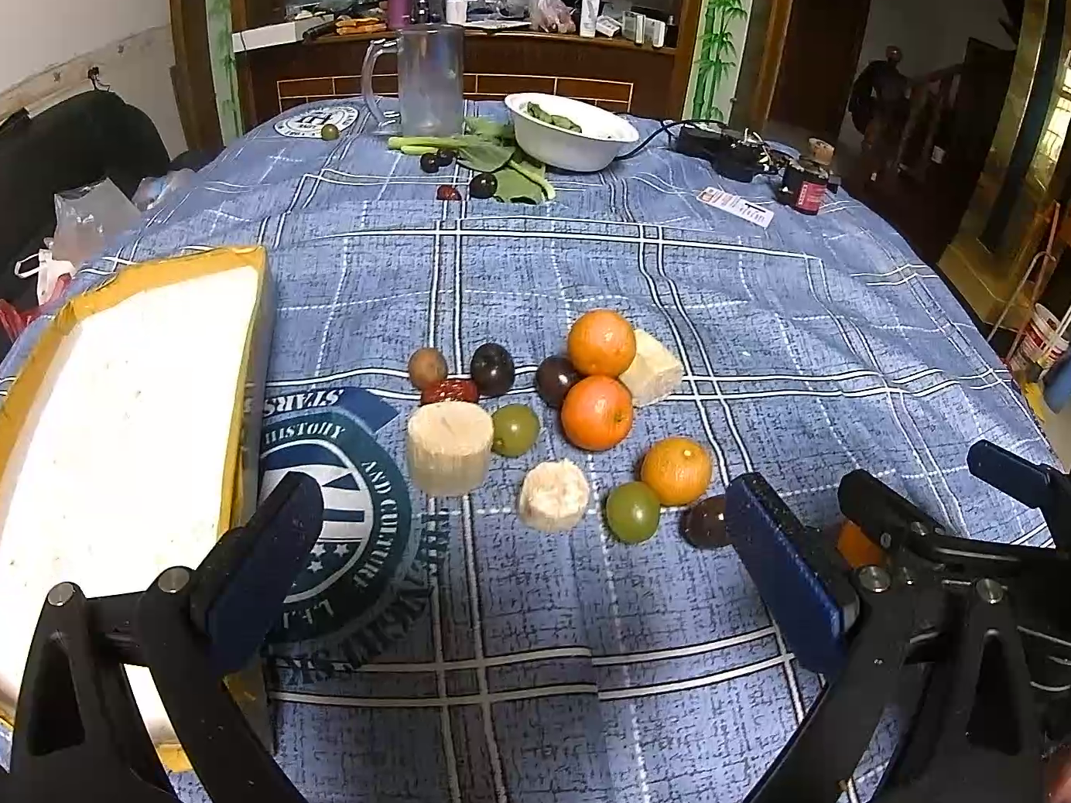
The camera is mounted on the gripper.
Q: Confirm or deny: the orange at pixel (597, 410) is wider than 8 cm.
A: no
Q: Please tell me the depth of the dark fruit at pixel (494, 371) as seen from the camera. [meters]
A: 0.244
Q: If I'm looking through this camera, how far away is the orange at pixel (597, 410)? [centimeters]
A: 21.5
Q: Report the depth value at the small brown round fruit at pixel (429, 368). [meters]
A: 0.243
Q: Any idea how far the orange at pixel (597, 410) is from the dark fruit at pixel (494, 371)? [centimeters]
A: 5.9
